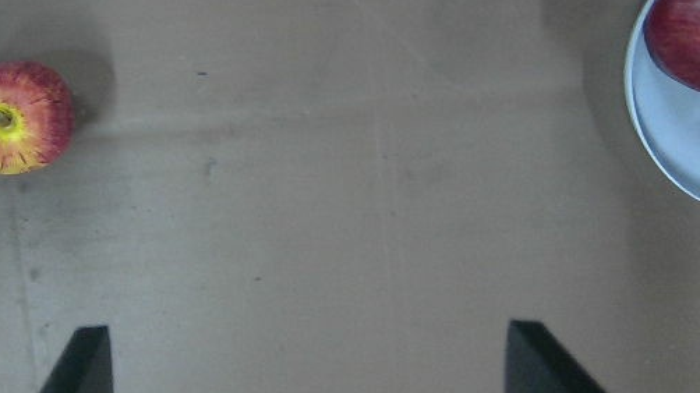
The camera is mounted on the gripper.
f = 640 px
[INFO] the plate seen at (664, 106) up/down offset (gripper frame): up by 3 cm
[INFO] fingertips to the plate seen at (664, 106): 37 cm
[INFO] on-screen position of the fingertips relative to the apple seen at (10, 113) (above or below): below
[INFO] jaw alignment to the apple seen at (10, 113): left by 15 cm and up by 3 cm
